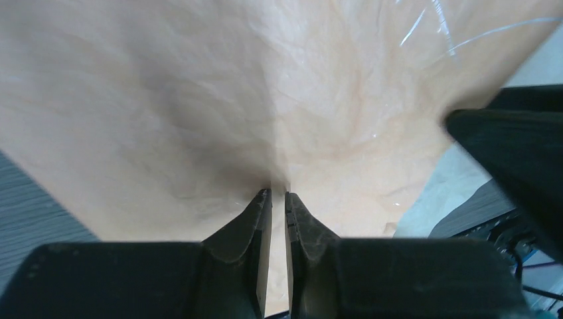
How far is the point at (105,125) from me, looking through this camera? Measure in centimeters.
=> 11.8
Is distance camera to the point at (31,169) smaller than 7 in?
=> yes
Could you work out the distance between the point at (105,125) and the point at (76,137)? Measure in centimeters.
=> 1.3
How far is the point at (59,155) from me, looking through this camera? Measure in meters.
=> 0.119
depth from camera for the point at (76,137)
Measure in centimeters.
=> 11.7
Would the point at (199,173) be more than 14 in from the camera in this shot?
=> no
